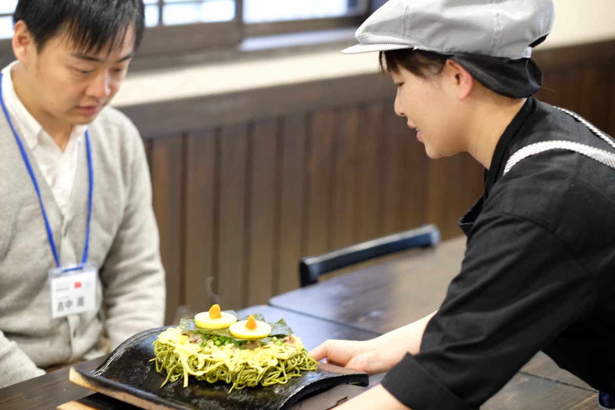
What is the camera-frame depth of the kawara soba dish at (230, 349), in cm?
173.0
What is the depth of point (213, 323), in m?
1.765
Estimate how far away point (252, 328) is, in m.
1.741
